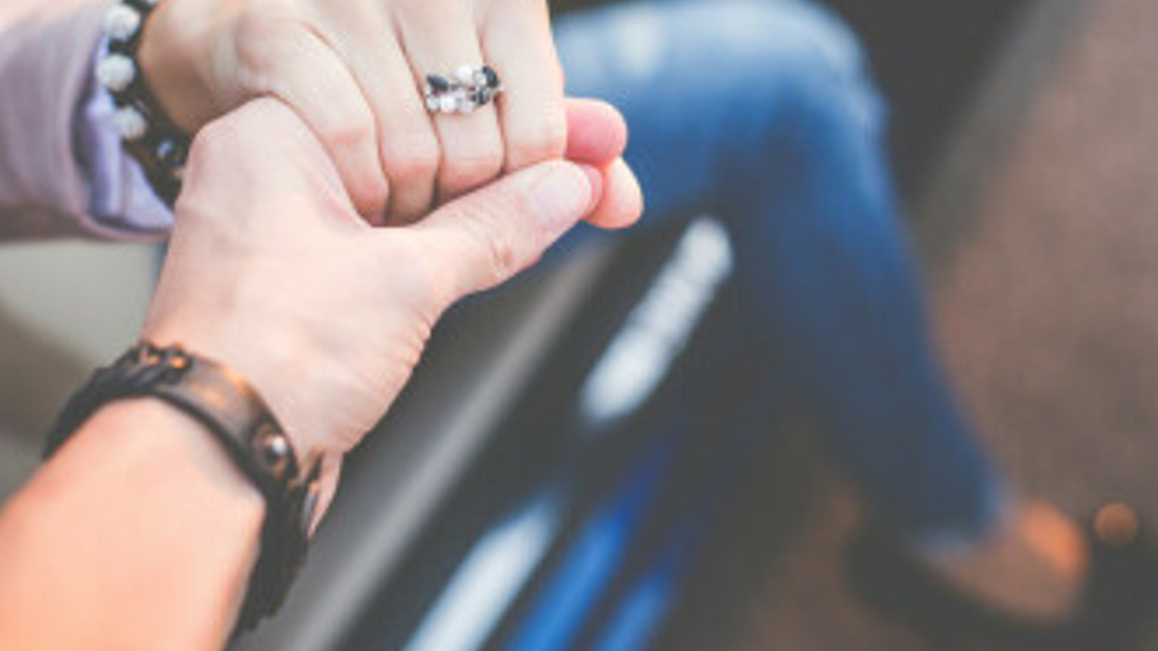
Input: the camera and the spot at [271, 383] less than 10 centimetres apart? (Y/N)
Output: N
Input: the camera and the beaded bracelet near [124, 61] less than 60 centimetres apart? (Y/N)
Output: Y
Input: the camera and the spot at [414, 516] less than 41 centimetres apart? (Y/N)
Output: N
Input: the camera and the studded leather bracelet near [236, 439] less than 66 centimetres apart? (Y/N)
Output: Y
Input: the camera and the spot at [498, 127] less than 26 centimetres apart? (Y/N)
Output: N
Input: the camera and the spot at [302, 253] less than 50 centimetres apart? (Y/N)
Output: Y
